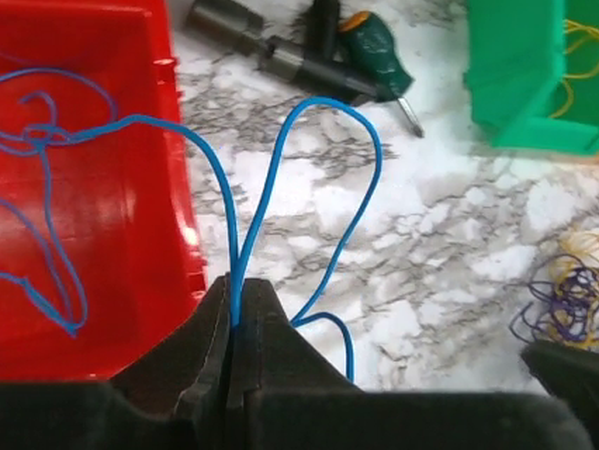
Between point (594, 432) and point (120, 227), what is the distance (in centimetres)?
30.3

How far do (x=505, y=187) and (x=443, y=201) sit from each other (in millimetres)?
70

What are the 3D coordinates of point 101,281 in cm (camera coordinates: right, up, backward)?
(-10.2, -2.9, -27.9)

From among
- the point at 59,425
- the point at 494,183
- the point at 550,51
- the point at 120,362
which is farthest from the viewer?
the point at 494,183

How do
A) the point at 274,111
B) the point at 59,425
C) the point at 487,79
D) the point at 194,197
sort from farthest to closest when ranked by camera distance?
the point at 487,79 > the point at 274,111 > the point at 194,197 > the point at 59,425

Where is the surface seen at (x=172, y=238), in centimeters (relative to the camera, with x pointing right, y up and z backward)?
(-5.4, -0.6, -23.0)

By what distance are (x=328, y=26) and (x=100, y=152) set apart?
0.162 meters

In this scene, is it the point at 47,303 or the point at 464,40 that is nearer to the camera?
the point at 47,303

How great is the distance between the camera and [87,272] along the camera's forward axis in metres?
0.276

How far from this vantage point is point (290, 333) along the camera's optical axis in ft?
0.328

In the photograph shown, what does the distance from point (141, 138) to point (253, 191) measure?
0.097m

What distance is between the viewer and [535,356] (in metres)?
0.358

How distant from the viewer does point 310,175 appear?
0.355m

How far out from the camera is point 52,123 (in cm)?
26.8

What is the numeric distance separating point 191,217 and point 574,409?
0.270m

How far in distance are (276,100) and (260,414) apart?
325mm

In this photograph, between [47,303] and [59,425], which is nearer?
[59,425]

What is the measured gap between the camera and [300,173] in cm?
35.1

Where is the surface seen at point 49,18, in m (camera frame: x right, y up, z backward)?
(-0.097, 0.080, -0.206)

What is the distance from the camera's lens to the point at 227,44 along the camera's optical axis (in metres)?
0.310

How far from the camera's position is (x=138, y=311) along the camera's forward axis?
0.934ft

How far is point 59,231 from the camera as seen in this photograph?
0.270 metres
